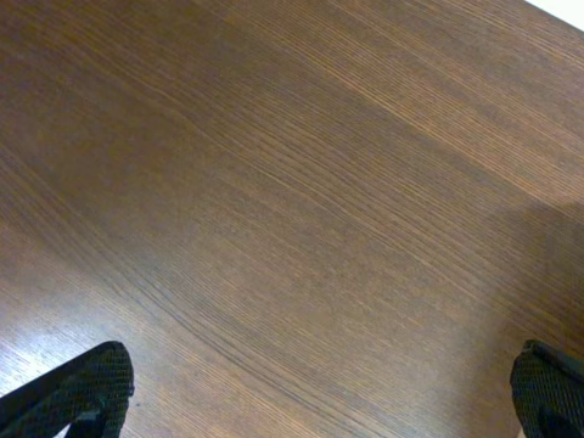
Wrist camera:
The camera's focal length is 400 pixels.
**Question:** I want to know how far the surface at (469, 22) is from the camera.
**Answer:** 34.4 cm

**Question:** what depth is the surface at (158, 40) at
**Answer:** 39.3 cm

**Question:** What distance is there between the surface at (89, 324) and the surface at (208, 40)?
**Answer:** 29.2 cm

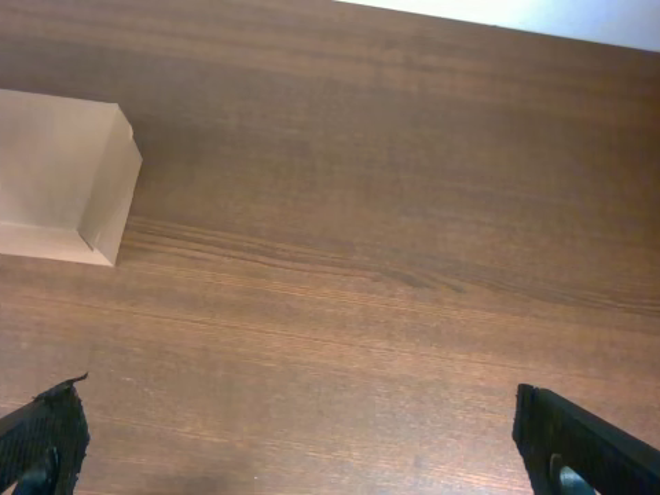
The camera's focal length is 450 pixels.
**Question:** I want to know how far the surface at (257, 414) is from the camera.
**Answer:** 42.1 cm

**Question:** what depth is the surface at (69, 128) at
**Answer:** 39.3 cm

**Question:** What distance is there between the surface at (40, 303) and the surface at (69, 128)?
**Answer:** 17.6 cm

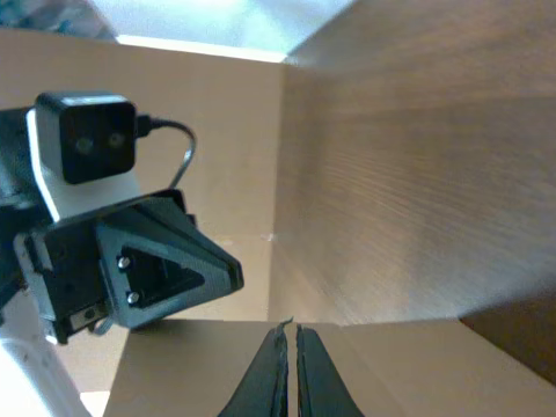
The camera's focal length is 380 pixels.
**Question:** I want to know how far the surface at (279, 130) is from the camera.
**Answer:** 86.7 cm

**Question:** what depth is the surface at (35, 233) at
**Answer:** 19.4 cm

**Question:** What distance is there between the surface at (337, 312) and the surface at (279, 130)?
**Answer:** 48.6 cm

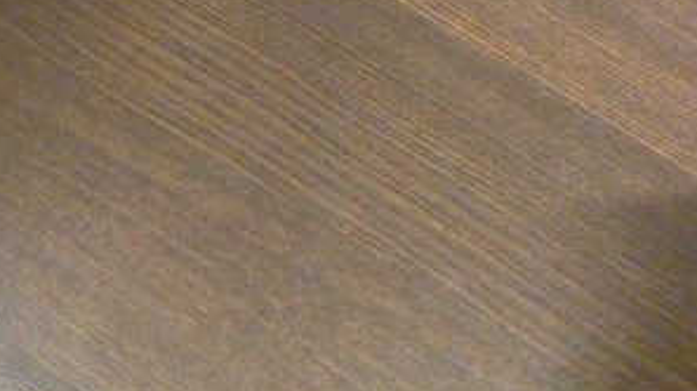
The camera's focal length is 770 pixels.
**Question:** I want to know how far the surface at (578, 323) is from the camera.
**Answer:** 36.0 cm

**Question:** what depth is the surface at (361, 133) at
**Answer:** 36.0 cm

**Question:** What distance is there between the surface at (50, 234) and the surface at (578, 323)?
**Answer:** 24.9 cm

